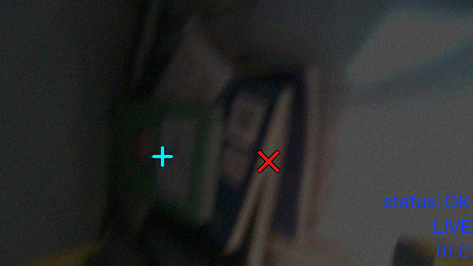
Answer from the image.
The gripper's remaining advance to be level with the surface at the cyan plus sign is seventeen centimetres.
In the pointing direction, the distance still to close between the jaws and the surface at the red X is thirteen centimetres.
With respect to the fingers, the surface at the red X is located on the right.
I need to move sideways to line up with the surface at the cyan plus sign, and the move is eight centimetres to the left.
